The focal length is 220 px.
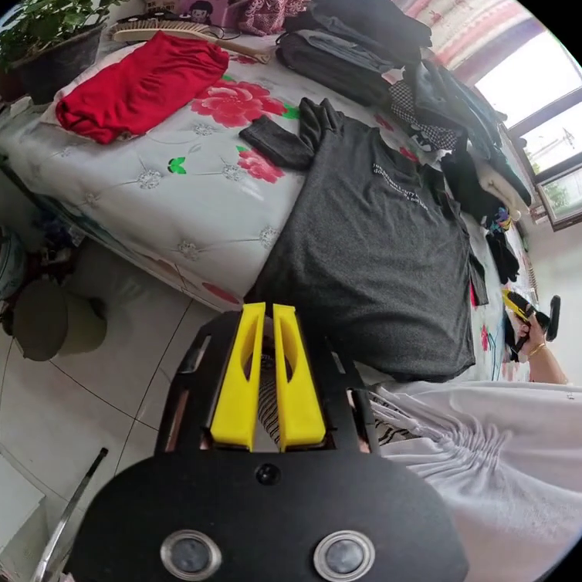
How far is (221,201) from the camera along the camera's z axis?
0.892 ft

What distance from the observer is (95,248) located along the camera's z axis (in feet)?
2.63

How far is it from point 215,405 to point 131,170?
0.34 metres

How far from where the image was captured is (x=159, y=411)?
2.578 ft

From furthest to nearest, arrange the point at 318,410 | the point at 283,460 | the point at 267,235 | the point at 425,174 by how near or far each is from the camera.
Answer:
the point at 425,174
the point at 267,235
the point at 318,410
the point at 283,460

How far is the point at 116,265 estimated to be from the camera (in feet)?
2.80

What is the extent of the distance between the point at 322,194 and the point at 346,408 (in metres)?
0.35

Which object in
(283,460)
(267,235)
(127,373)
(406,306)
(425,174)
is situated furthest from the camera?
(127,373)

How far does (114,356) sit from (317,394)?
3.639ft

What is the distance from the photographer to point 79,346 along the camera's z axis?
59.4cm

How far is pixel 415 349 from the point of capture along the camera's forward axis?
35.4 centimetres

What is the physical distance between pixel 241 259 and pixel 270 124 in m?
0.28

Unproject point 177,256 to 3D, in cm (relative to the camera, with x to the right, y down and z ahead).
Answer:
(-16.1, -5.1, 28.3)

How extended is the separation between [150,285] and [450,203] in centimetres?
124.9

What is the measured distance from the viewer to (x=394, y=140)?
0.55 metres

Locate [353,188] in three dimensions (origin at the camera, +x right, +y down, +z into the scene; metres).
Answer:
(0.123, -0.196, 0.386)

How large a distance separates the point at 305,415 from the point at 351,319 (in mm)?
267

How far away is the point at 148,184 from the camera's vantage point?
0.780ft

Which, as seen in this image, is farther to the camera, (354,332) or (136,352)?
(136,352)

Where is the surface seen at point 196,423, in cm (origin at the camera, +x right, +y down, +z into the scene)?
(-3.0, 4.2, 5.7)

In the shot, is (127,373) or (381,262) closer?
(381,262)

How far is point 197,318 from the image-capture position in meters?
0.94

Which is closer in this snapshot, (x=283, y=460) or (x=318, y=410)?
(x=283, y=460)
